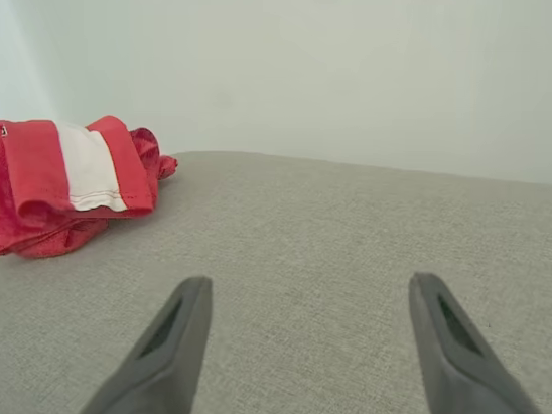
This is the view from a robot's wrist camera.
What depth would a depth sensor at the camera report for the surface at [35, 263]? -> 42.6 cm.
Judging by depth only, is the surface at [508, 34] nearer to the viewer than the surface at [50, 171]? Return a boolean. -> False
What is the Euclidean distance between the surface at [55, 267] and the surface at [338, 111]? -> 42.9 cm.
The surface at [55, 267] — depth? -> 40.8 cm.
